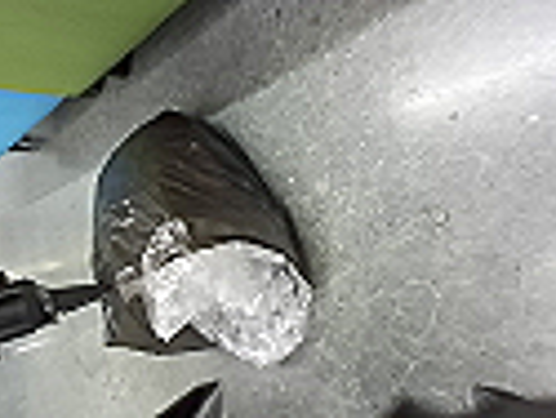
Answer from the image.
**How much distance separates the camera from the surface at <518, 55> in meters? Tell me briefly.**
The depth is 0.386 m.

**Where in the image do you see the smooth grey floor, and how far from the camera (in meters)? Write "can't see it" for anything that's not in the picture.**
<442, 224>, 0.442 m

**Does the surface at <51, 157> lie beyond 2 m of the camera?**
No.

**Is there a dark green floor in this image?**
No.

